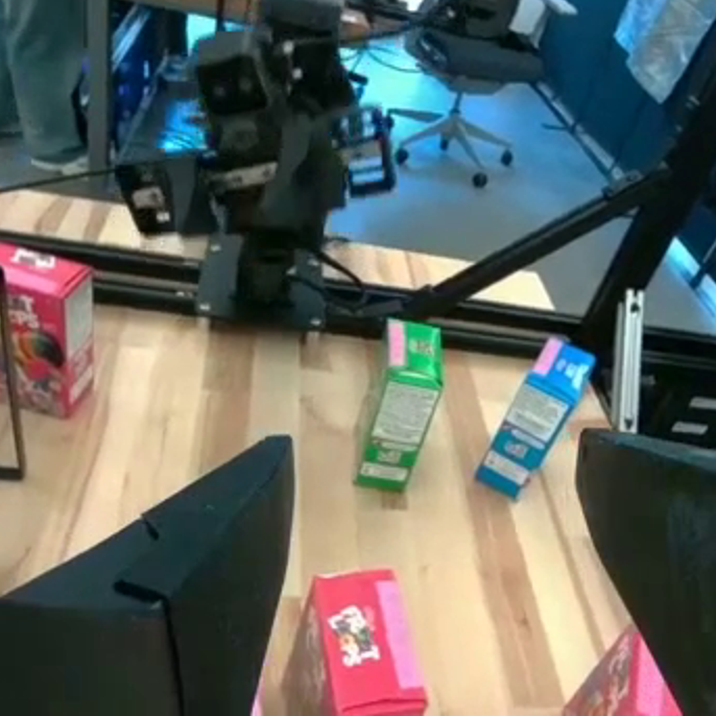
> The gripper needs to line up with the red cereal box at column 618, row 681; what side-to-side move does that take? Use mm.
right by 126 millimeters
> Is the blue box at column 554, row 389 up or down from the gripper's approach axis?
down
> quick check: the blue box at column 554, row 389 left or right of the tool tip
right
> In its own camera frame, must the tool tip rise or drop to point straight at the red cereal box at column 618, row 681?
down
